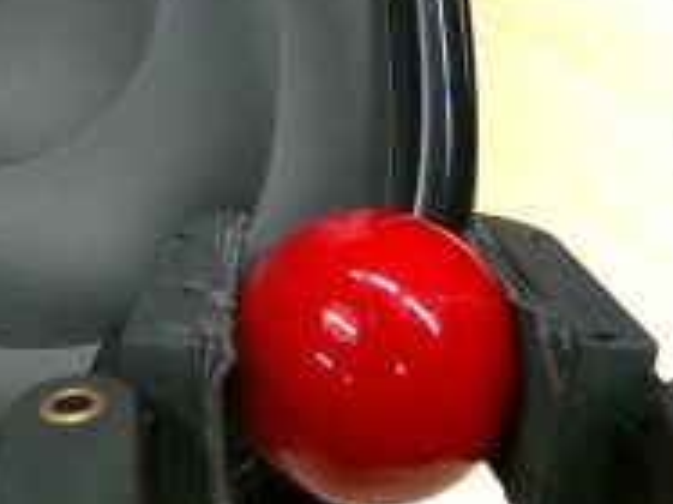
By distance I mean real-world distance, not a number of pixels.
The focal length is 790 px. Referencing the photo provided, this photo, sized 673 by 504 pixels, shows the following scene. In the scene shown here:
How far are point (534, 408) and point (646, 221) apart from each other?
0.747ft

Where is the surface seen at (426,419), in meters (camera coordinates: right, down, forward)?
(0.009, 0.017, 0.082)

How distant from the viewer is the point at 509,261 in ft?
0.314

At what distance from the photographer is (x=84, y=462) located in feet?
0.201

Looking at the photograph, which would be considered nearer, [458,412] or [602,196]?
[458,412]

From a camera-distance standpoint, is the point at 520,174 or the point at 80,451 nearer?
the point at 80,451

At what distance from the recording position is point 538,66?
32.7 centimetres

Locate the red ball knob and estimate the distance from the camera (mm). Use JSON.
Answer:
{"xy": [376, 351], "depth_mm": 82}

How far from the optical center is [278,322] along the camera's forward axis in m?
0.086

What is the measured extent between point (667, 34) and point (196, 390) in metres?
0.339

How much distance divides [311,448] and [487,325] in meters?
0.023

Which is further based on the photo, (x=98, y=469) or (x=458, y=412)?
(x=458, y=412)

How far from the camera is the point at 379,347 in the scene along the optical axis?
0.271 ft

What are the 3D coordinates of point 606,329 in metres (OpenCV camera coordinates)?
(0.026, 0.008, 0.078)

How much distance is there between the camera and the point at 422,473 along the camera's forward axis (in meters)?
0.085

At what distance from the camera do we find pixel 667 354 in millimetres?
260

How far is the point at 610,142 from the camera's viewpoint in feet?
1.016
